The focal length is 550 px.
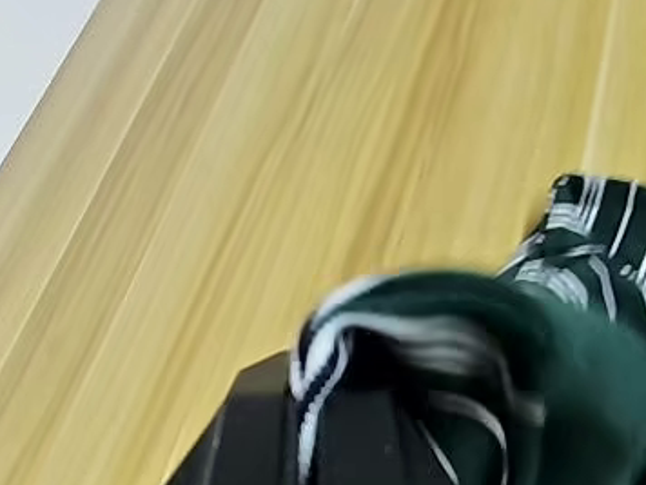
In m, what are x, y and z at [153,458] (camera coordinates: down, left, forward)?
(0.135, 0.106, 0.324)

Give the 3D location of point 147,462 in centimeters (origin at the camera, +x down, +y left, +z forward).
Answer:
(13.7, 11.0, 32.4)

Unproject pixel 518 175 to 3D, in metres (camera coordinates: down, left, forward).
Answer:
(-0.034, -0.103, 0.304)

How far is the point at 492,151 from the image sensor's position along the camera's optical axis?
12.66 inches

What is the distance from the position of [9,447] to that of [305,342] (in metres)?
0.433

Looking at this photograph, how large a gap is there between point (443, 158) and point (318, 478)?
294 mm

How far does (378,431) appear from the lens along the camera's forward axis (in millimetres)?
66

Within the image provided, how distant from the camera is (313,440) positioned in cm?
6.7

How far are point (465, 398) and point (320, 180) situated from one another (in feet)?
1.009

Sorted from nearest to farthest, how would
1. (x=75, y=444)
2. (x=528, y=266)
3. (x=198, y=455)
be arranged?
1. (x=198, y=455)
2. (x=528, y=266)
3. (x=75, y=444)

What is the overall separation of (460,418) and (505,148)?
0.852ft

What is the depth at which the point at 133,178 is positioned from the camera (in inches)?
20.71

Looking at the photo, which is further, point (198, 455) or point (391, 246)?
point (391, 246)

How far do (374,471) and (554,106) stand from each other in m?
0.300

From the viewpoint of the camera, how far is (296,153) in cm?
41.2

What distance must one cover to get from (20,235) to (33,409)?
0.825 feet

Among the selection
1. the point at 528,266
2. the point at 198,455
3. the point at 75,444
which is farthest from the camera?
the point at 75,444

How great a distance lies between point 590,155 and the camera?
0.289 m

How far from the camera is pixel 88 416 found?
37.6cm

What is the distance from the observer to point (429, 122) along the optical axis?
0.359 m

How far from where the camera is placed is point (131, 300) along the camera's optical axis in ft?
1.391

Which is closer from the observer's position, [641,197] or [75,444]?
[641,197]
